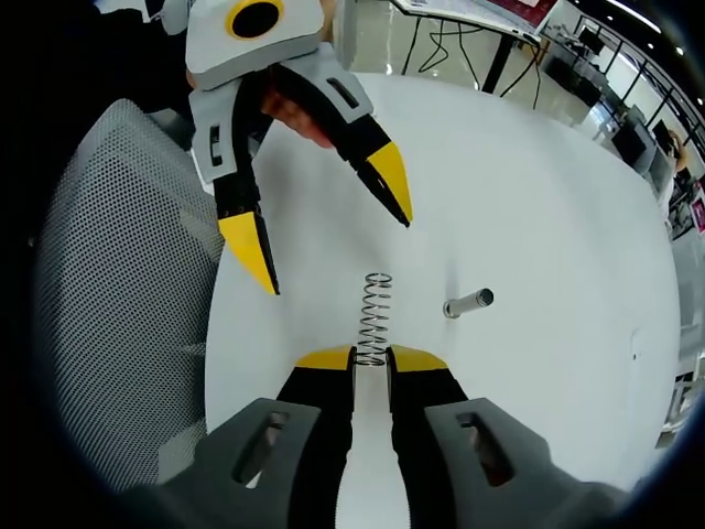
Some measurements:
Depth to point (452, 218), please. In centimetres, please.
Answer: 22.2 centimetres.
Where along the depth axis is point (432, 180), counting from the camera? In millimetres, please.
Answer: Roughly 240 millimetres.
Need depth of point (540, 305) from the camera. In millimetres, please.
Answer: The camera is 189 millimetres from point (540, 305).
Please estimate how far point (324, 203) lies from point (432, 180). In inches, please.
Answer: That's roughly 4.7 inches.
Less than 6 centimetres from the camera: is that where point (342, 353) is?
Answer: no
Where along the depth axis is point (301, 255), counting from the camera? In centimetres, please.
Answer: Somewhere near 20.1 centimetres.
